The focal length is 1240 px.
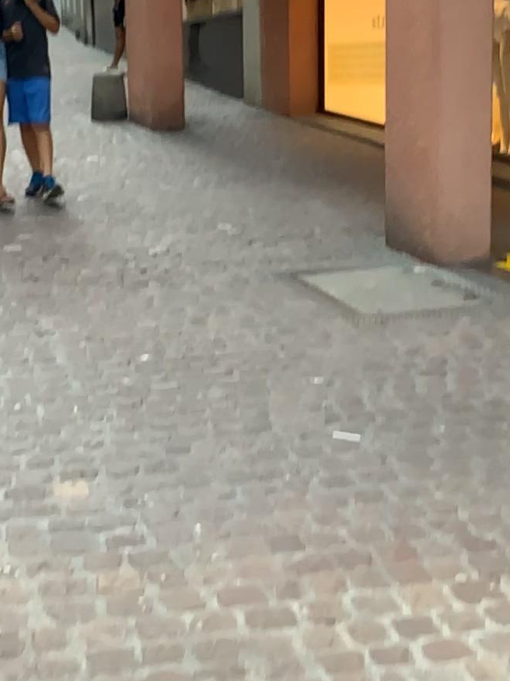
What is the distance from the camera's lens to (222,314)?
4949 millimetres

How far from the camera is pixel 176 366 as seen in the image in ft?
14.2

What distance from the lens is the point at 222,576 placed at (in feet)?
9.30

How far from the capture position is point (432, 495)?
3.26 metres

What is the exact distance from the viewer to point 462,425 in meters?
3.75

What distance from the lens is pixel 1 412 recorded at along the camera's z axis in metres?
3.85
